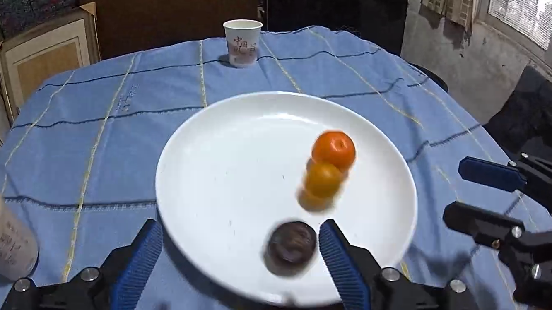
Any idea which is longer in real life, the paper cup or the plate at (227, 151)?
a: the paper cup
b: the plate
b
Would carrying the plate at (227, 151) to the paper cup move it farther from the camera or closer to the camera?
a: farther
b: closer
a
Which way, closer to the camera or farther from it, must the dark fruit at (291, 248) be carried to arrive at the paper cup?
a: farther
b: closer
a
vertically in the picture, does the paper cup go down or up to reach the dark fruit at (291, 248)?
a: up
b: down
b
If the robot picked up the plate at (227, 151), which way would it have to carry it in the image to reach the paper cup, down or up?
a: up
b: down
a
